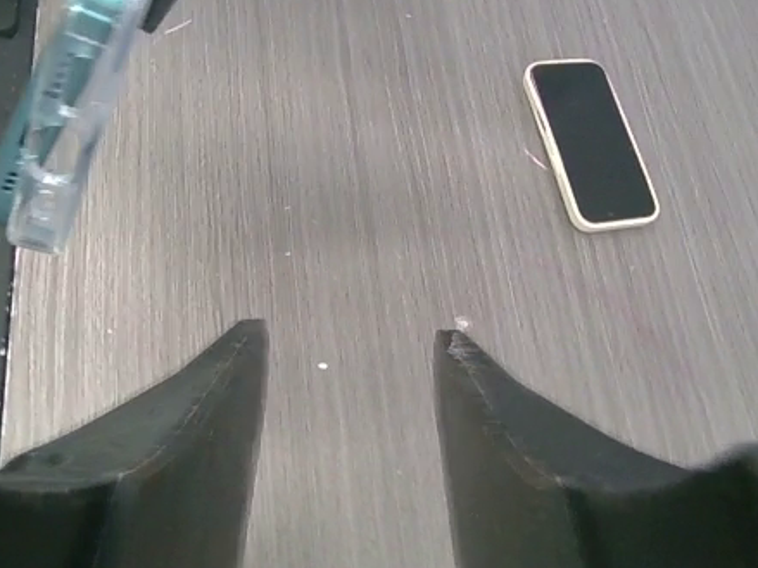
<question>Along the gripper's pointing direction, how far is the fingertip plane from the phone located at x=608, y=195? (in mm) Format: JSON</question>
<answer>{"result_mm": 294}</answer>
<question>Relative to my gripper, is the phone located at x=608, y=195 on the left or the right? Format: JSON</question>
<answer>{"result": "right"}</answer>
